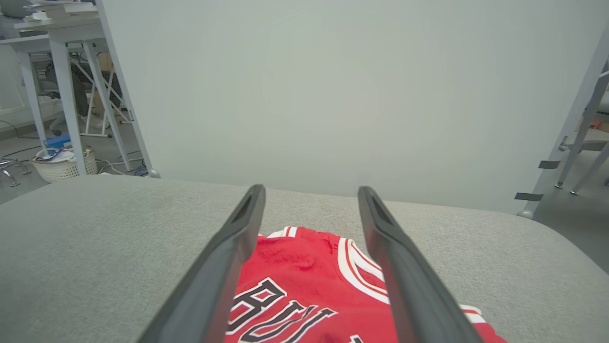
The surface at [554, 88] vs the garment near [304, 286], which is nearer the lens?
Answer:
the garment near [304, 286]
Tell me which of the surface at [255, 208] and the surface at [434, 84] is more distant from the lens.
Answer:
the surface at [434, 84]
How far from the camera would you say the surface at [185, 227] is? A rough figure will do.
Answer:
35 centimeters
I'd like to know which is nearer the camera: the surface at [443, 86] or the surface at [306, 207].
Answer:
the surface at [306, 207]
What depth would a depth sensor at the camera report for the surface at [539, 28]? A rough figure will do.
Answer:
43 centimeters
